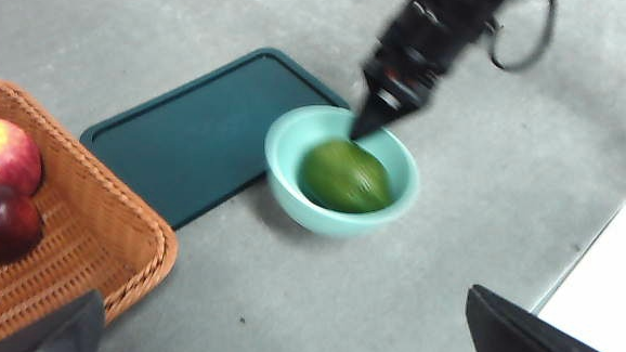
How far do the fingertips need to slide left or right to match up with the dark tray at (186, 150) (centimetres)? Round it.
left by 11
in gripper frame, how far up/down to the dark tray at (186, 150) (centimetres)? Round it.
down by 8
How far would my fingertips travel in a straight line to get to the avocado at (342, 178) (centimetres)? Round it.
31
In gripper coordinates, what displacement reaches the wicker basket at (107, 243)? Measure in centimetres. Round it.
left by 16; down by 13; forward by 28
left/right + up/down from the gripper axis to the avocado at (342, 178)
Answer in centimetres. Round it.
right by 5; down by 7
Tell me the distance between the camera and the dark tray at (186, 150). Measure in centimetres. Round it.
51
